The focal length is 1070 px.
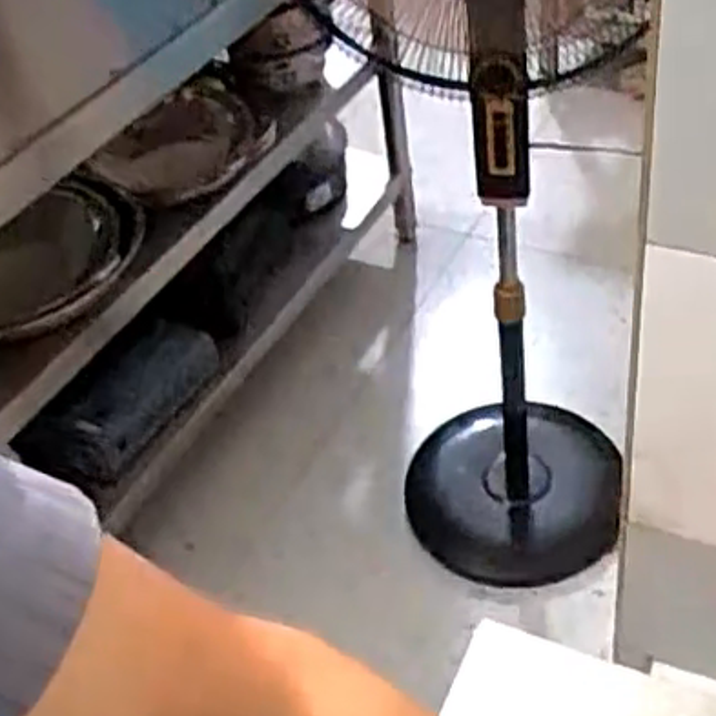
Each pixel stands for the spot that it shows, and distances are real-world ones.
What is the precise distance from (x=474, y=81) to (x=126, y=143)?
0.880 metres

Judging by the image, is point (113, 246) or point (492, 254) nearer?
point (113, 246)

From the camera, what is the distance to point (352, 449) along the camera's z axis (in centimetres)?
204.2

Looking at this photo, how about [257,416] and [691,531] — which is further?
[257,416]

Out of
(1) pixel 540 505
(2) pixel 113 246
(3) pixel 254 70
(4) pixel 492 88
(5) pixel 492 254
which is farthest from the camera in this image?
(5) pixel 492 254

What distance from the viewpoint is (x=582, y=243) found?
286.7cm

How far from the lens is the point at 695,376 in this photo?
1.093 metres

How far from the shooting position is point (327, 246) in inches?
88.48

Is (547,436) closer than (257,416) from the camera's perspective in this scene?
Yes

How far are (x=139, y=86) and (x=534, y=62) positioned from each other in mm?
635

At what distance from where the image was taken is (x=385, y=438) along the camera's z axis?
2.075 metres

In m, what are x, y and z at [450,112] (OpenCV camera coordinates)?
(0.237, -0.632, 2.692)

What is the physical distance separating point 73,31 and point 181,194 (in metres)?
0.452

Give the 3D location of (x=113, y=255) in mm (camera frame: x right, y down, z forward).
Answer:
(-342, -147, 1555)

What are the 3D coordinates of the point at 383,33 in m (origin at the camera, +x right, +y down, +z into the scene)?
(0.027, -0.362, 1.171)

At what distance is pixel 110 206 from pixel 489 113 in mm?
616

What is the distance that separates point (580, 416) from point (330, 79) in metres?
0.824

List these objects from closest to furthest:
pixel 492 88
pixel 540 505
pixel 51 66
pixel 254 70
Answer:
pixel 492 88
pixel 51 66
pixel 540 505
pixel 254 70

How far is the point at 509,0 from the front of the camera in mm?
1040

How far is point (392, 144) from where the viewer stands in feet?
8.085

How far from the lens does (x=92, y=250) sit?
5.130 ft

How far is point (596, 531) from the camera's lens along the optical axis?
5.638 ft

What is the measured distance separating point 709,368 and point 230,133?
38.40 inches
